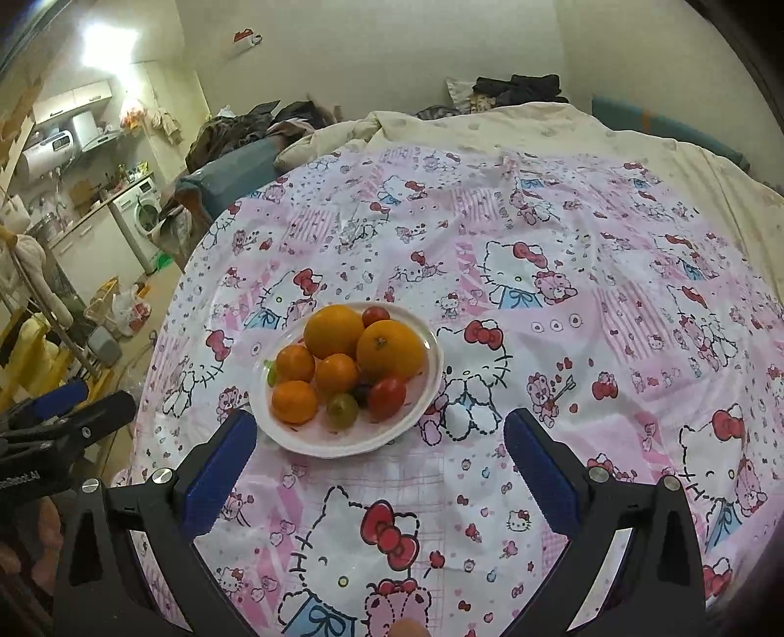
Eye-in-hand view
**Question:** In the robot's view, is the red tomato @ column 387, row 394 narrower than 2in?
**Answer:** yes

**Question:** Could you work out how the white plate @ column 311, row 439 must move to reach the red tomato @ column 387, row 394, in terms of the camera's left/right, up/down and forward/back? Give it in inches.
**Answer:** right by 2.7in, up by 1.7in, forward by 0.1in

